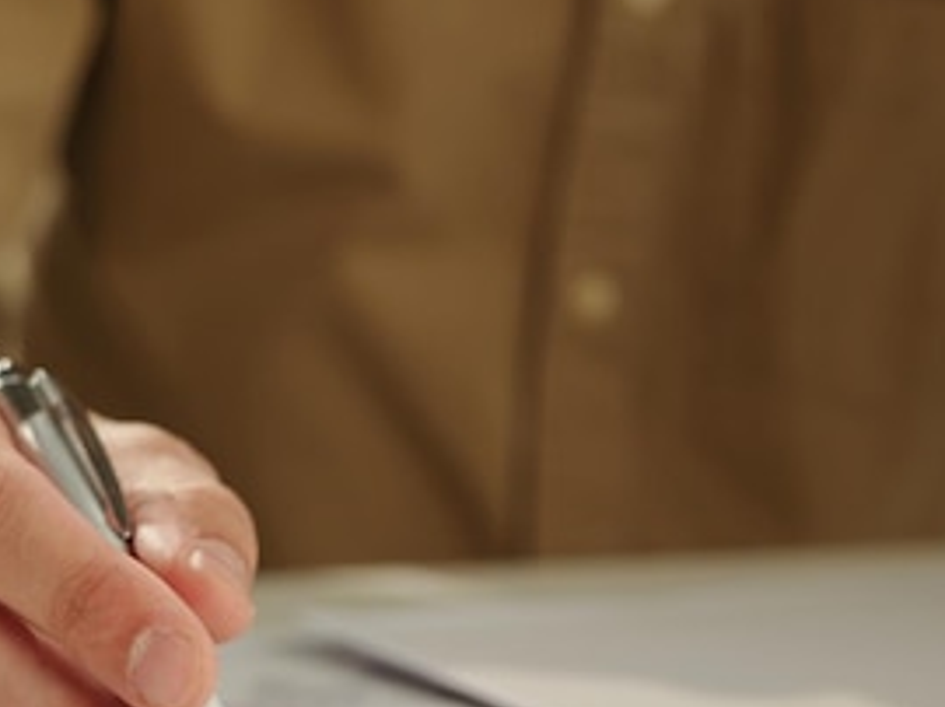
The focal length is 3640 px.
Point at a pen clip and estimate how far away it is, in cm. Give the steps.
Position in the image: (64, 432)
Edges: (1, 362), (131, 540)
Apparent size = √((131 − 1)² + (540 − 362)²) = 220 px
Physical size ≈ 4.6 cm
Distance = focal length × physical size / apparent size = 3640 × 4.6 / 220 = 76.1 cm
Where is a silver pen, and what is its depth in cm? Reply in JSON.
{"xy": [113, 516], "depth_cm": 73.6}
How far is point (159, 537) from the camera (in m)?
0.727
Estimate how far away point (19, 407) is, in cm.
75.9
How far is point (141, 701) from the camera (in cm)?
68.5
